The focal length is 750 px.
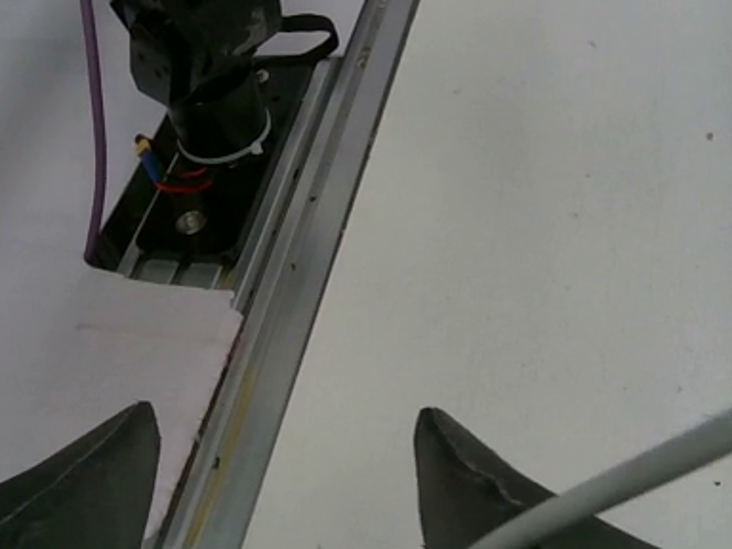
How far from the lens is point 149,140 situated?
0.52 metres

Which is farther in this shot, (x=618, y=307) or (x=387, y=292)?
(x=387, y=292)

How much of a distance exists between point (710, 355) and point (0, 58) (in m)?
0.62

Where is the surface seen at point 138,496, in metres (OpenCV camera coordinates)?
(-0.040, 0.039, 0.125)

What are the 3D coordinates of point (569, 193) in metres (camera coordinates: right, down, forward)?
(0.121, -0.048, 0.462)

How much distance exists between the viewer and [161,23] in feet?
1.35

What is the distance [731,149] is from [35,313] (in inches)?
17.20

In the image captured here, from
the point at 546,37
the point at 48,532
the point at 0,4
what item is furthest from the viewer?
the point at 0,4

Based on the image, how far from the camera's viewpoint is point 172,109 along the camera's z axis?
0.47m

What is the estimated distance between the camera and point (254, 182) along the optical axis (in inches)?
19.79

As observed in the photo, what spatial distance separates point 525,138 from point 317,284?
0.559 ft

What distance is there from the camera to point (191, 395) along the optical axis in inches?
15.70

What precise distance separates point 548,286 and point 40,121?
42.0 cm

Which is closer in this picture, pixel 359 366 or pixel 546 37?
pixel 359 366

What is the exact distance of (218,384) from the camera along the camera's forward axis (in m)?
0.40

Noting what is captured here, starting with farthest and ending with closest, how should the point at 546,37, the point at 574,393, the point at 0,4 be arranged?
the point at 0,4
the point at 546,37
the point at 574,393

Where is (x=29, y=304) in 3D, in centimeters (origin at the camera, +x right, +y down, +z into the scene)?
(-21.3, 1.8, 46.0)

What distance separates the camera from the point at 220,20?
417mm

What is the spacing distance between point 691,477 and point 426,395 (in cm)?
12.7

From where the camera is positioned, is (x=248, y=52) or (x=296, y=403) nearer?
(x=296, y=403)

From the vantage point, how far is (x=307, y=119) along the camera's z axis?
0.55 m

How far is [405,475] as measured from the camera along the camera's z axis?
1.162 ft

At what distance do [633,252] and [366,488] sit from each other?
0.20 meters
